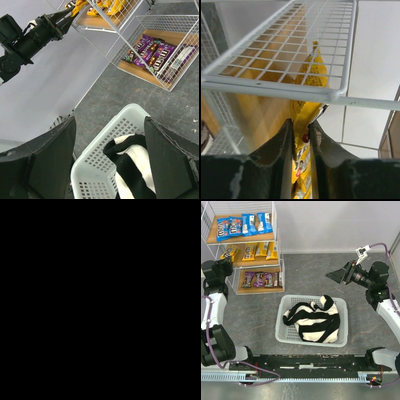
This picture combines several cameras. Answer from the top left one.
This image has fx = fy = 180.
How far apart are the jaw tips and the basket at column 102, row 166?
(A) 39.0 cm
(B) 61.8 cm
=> (A)
